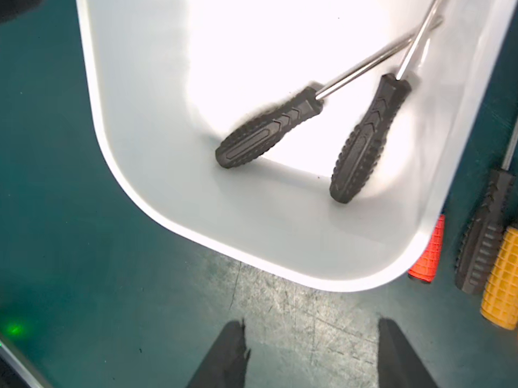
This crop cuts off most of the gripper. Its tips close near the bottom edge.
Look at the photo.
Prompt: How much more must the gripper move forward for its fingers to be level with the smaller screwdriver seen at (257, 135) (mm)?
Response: 136 mm.

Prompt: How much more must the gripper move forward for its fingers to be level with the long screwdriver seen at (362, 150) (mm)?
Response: 118 mm.

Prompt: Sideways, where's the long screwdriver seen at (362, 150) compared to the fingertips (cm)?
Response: Right 2.8 cm.

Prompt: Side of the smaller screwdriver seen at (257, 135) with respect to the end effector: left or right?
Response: Left.

